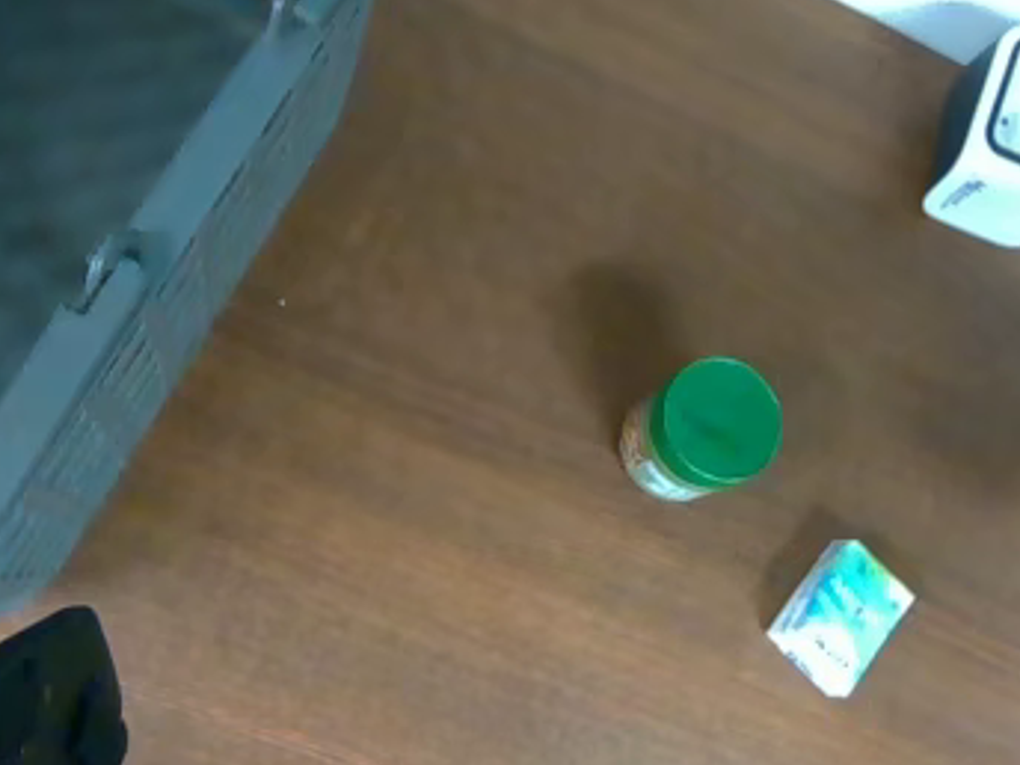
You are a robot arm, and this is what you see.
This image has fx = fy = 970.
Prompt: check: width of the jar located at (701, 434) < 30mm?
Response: No.

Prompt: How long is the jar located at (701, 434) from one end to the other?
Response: 95mm.

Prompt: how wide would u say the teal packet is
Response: 54mm.

